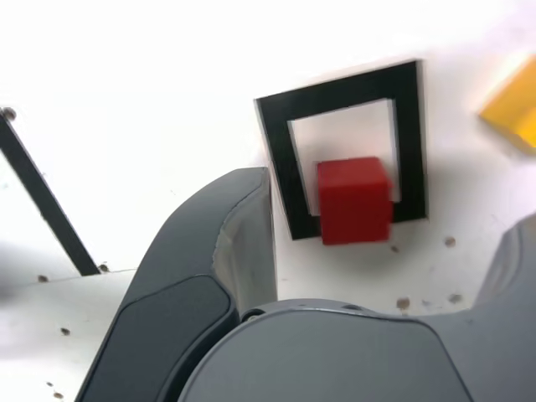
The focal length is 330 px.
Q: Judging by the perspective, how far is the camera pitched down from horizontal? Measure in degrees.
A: 62 deg
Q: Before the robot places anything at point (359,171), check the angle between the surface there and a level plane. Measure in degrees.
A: 87 deg
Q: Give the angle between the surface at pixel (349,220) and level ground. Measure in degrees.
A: 3 deg
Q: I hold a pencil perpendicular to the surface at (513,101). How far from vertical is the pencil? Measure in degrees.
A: 86 deg
